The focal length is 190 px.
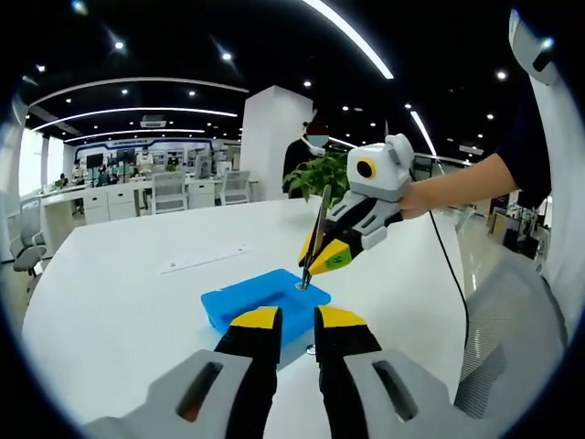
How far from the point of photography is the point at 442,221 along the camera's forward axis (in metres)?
1.184

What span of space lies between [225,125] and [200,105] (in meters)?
1.448

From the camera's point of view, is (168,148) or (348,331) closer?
(348,331)

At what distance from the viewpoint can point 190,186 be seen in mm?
2289

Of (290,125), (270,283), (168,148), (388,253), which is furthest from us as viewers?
(168,148)

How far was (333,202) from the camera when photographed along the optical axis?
2.493ft

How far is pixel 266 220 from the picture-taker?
84.5 centimetres

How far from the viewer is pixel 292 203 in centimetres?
131.9

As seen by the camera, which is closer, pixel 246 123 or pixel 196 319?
pixel 196 319

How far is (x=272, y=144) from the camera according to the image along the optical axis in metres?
3.130

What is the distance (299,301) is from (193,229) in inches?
20.77

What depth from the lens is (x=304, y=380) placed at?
175mm

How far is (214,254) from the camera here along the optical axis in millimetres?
486

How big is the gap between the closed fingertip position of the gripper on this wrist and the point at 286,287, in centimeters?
24.2

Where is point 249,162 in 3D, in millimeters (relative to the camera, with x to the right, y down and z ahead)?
(-903, -1100, 3494)

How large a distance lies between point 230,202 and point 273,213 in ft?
6.667

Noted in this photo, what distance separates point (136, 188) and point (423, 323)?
2.937 m

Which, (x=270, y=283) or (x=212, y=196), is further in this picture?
(x=212, y=196)

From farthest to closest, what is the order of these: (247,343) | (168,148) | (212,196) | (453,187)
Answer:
(168,148) → (212,196) → (453,187) → (247,343)

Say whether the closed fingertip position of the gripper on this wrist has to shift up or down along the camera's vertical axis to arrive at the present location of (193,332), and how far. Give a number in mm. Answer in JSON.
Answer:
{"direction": "down", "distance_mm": 112}

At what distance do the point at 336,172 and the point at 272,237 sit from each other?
356mm

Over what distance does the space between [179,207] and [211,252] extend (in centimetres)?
206.4

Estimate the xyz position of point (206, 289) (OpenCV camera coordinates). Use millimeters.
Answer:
(-180, 139, 337)

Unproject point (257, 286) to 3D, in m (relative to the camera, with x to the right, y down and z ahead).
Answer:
(-0.068, 0.116, 0.317)

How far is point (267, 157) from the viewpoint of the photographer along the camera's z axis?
10.277ft

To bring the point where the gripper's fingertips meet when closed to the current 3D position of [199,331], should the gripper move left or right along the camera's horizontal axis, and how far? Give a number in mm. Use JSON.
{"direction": "left", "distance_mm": 151}

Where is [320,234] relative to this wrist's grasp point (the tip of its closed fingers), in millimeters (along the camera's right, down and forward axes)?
(23, -42, 97)
